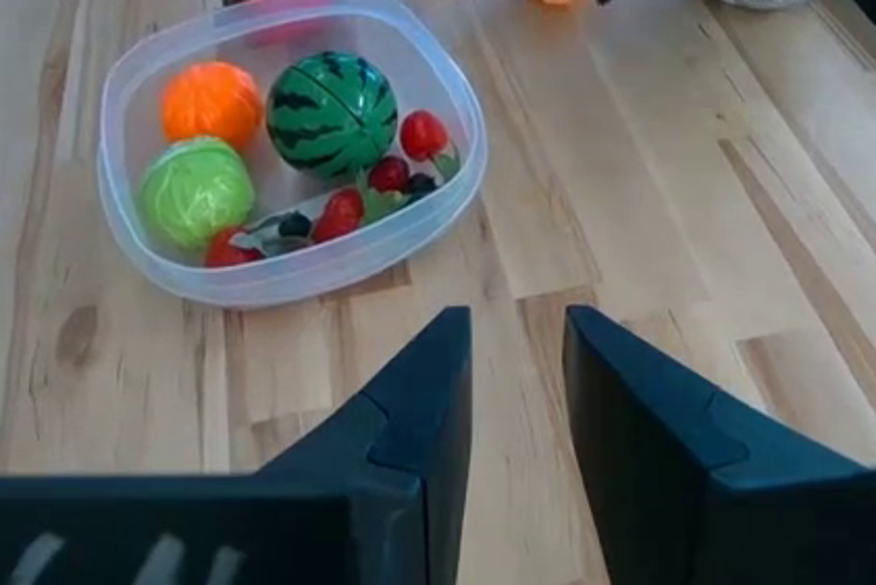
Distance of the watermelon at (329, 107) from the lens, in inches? 12 inches.
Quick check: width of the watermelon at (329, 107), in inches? 2 inches.
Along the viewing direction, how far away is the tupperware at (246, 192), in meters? 0.31 meters.
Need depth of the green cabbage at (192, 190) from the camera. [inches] 12 inches.
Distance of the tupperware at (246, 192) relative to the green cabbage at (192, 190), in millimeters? 24 millimeters.
